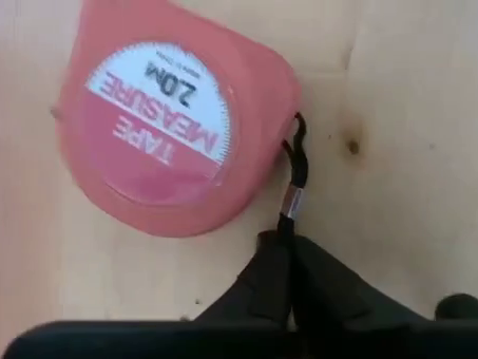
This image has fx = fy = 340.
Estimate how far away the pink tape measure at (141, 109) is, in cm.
8.5
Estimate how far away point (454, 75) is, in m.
0.090
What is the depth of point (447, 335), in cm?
3.5
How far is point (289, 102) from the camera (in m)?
0.087
